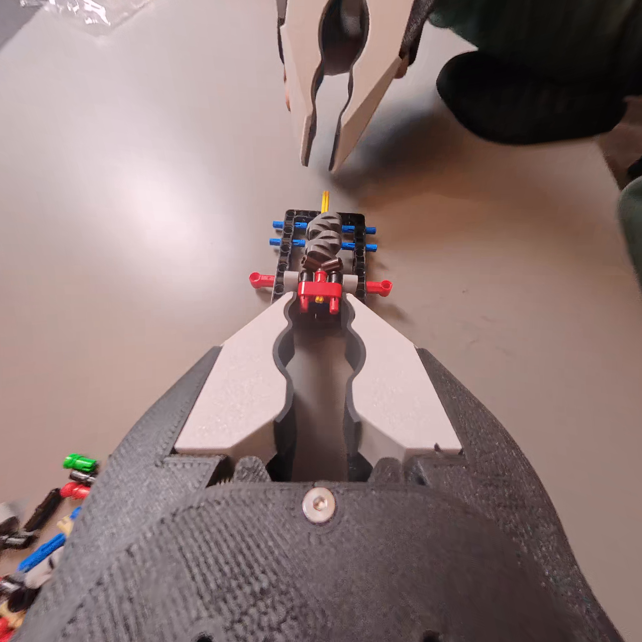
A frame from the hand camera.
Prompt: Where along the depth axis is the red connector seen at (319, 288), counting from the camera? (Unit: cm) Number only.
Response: 14.1

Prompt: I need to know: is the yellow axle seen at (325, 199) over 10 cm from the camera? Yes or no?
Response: Yes.

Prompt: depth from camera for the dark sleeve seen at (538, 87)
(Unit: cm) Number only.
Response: 25.6

